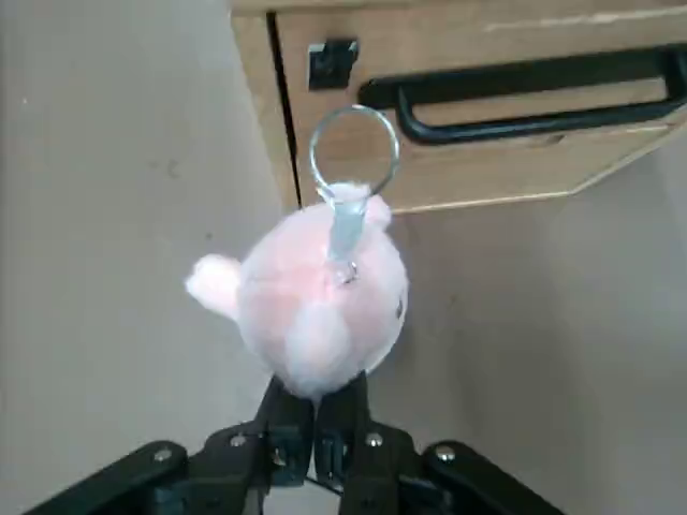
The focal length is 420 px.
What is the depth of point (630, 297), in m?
0.473
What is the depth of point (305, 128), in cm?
26.0
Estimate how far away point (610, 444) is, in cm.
44.1
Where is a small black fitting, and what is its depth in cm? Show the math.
Position in the image: (332, 67)
Opposite edges: (308, 64), (352, 64)
Size in pixels = 352 - 308 = 44 px
Physical size ≈ 2.1 cm
Depth = focal length · physical size / size in pixels = 420 · 2.1 / 44 = 20.0 cm
